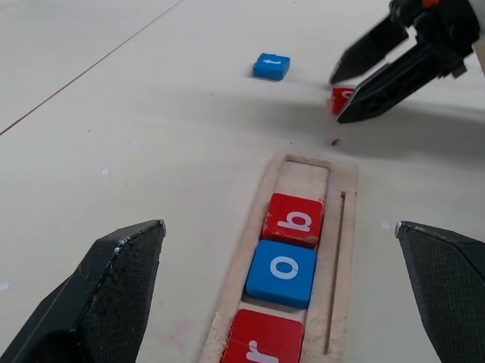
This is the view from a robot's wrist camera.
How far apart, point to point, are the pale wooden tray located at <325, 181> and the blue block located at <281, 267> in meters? The pale wooden tray located at <325, 181> and the blue block located at <281, 267> are 0.081 m apart.
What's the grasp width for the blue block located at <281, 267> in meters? The physical width of the blue block located at <281, 267> comes out to 0.032 m.
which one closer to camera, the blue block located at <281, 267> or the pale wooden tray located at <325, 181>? Between the blue block located at <281, 267> and the pale wooden tray located at <325, 181>, the one that comes first in depth is the blue block.
